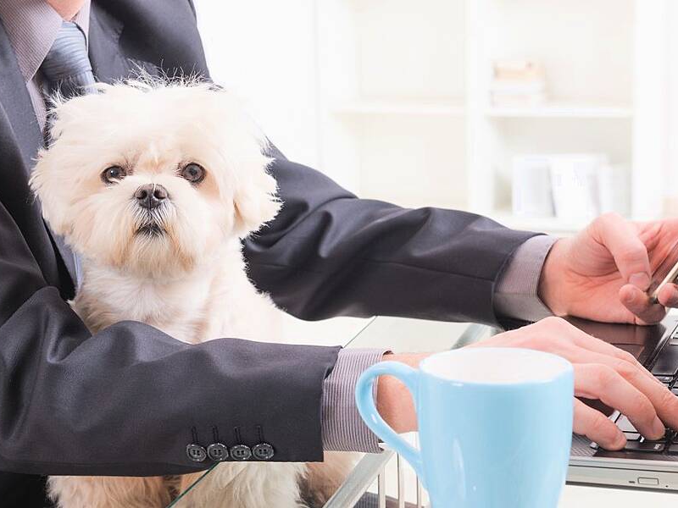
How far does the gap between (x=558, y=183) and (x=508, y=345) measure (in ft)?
7.83

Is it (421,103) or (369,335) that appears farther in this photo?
(421,103)

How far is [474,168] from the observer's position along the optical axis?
3.21 meters

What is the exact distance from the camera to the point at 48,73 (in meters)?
1.14

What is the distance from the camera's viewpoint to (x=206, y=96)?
38.8 inches

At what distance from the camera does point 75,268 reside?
44.4 inches

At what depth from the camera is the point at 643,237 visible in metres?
1.20

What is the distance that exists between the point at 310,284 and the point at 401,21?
2.30 meters

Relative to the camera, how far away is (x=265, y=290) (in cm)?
135

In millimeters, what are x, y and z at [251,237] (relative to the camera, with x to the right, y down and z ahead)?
(-113, -21, 1352)

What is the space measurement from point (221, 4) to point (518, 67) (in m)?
0.93

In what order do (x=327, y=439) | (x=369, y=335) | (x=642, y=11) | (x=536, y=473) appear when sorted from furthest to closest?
(x=642, y=11)
(x=369, y=335)
(x=327, y=439)
(x=536, y=473)

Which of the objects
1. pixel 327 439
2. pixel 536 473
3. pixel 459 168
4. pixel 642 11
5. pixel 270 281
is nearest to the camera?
pixel 536 473

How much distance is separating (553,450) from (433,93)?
2983 mm

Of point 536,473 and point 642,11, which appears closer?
point 536,473

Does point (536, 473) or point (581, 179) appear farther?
point (581, 179)

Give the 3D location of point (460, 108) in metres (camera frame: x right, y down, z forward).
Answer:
(0.37, -0.44, 3.22)

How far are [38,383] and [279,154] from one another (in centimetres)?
68

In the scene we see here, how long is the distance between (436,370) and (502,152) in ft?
9.45

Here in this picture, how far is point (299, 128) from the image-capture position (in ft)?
10.9

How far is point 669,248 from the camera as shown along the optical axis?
117 cm

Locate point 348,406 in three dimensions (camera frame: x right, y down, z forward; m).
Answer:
(0.01, 0.11, 0.78)

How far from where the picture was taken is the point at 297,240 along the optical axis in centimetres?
132
